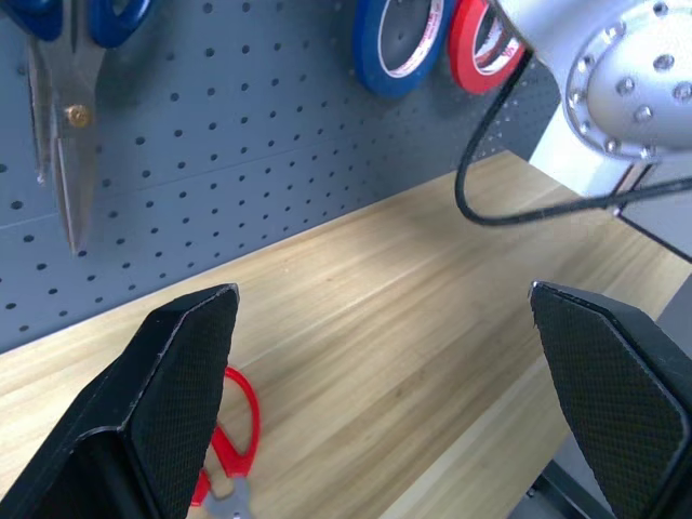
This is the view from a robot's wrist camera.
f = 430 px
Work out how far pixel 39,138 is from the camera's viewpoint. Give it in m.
About 0.188 m from the camera.
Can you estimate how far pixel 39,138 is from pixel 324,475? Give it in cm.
Looks like 25.0 cm.
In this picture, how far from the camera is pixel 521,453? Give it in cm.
I'd say 31.5 cm.
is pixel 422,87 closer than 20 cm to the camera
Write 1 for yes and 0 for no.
0
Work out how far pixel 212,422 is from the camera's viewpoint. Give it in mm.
85 mm from the camera.
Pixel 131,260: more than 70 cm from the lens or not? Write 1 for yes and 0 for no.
0
